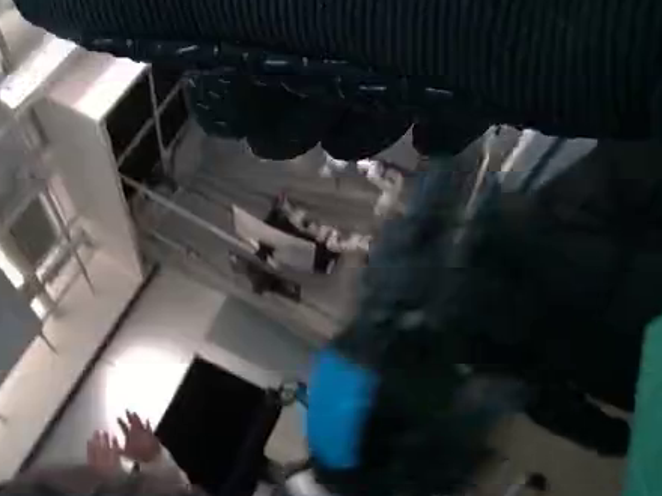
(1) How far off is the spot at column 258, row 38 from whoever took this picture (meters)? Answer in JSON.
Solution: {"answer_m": 0.07}
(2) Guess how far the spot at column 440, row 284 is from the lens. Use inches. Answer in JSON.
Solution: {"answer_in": 9}
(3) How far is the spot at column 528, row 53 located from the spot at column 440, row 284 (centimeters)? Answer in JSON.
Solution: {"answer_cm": 17}
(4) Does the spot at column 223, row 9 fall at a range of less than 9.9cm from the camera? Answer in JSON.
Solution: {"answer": true}
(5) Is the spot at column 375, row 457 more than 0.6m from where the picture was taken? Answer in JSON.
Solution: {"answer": false}
